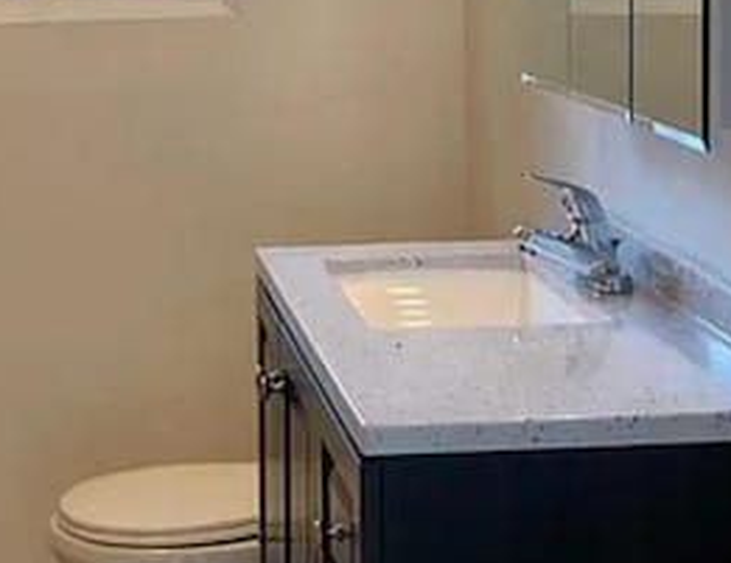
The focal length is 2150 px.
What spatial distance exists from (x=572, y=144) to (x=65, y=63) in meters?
1.00

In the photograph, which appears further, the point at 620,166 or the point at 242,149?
the point at 242,149

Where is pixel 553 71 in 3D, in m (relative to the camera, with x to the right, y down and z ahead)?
(0.26, -0.29, 2.94)

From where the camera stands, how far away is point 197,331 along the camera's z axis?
3.82 m

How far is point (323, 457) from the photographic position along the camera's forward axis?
7.89 feet

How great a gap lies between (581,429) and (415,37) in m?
1.84

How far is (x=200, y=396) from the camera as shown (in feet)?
12.6

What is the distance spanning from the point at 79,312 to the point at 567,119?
104 cm

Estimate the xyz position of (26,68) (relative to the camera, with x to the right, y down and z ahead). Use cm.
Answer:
(-59, -37, 369)

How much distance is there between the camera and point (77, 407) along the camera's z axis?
380 cm

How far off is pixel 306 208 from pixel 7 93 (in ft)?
1.86

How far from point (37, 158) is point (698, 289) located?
1.52 m

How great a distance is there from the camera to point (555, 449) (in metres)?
2.07

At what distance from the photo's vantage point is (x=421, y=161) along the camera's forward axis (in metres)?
3.84

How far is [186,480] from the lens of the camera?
11.2ft

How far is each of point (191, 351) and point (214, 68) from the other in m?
0.51

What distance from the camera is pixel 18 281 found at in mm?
3746

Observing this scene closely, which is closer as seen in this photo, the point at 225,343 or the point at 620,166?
the point at 620,166

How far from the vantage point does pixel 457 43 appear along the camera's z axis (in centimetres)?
383

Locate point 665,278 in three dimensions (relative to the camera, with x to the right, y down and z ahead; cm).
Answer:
(37, 0, 270)

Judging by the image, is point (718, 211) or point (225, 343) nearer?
point (718, 211)
